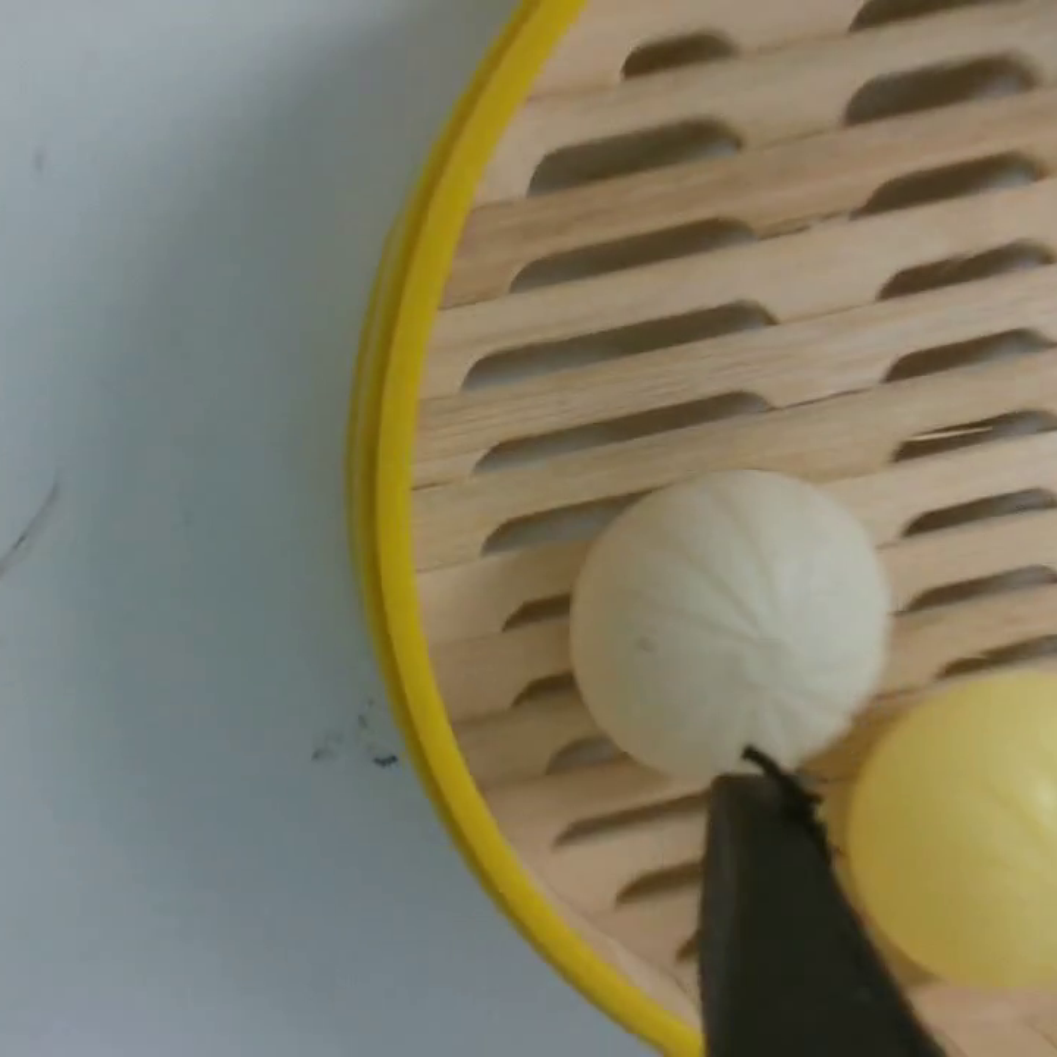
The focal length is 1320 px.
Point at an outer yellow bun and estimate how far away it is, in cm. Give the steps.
Location: (1016, 775)
Endpoints: (954, 980), (1045, 674)
Size in the image = sqrt((1045 - 954)^2 + (980 - 674)^2) = 319 px
True size ≈ 5.7 cm
Distance = focal length * true size / size in the image = 1320 * 5.7 / 319 = 23.6 cm
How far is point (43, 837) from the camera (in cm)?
27.2
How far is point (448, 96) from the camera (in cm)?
26.1
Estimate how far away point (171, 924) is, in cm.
27.7
